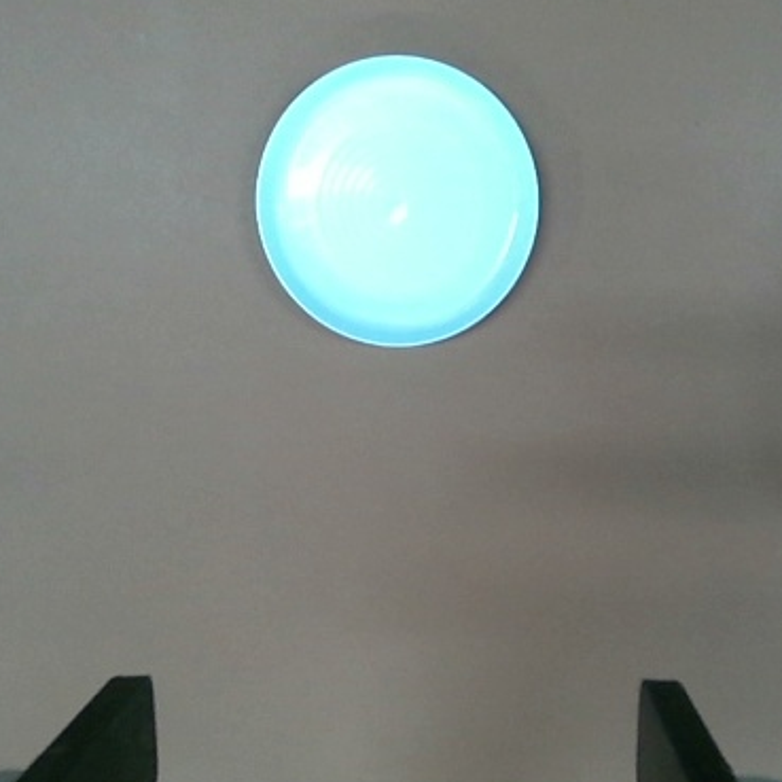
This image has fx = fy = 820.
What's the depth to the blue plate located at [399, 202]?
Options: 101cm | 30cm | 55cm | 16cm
55cm
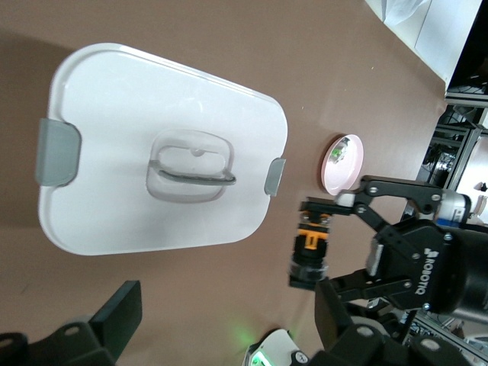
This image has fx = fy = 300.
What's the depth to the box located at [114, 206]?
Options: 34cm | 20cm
34cm
